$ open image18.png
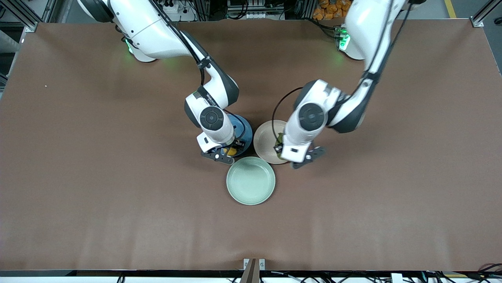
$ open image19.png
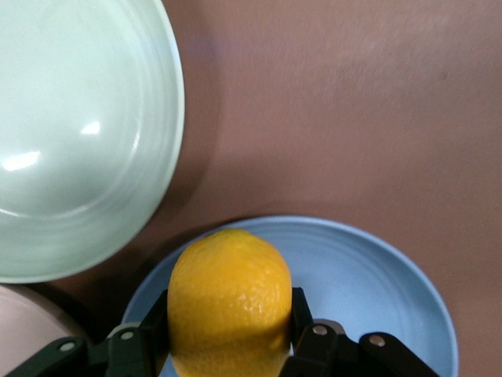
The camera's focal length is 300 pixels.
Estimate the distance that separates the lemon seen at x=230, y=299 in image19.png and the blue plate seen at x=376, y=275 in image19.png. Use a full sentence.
The 3D distance between the lemon seen at x=230, y=299 in image19.png and the blue plate seen at x=376, y=275 in image19.png comes to 0.089 metres.
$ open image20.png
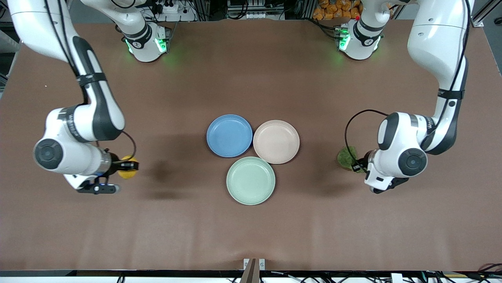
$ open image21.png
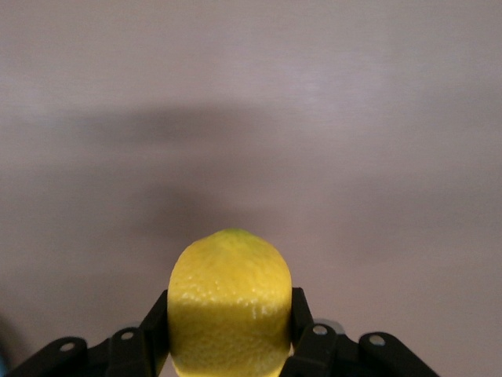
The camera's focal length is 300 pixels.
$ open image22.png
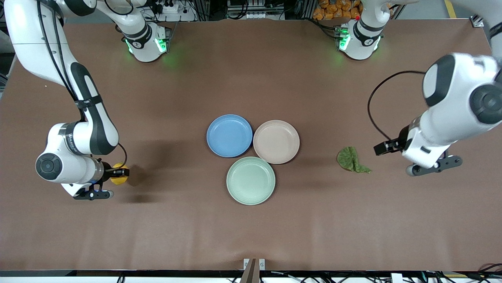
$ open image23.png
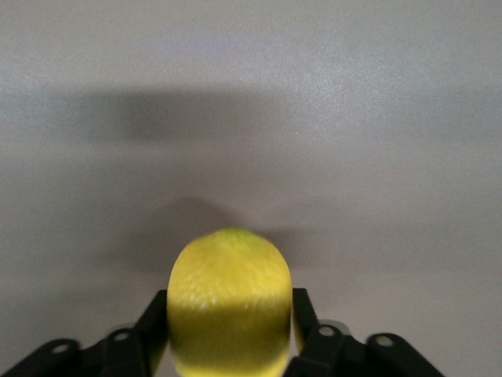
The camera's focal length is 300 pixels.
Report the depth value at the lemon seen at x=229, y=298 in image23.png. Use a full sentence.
The lemon seen at x=229, y=298 in image23.png lies at roughly 0.124 metres from the camera.
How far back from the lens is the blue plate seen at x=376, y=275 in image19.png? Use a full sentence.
The blue plate seen at x=376, y=275 in image19.png sits 0.167 metres from the camera.
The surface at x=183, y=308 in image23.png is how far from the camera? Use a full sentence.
Looking through the camera, the surface at x=183, y=308 in image23.png is about 0.126 metres away.
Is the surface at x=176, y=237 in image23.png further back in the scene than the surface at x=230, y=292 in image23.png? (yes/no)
Yes
